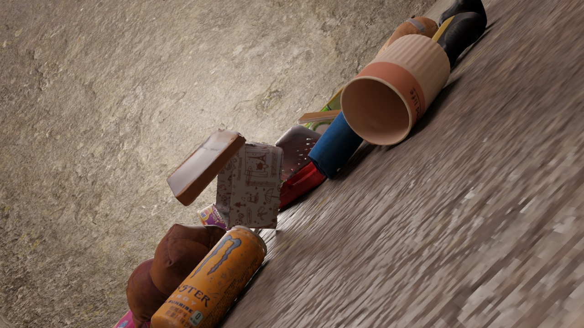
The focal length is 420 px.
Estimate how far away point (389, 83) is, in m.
0.430
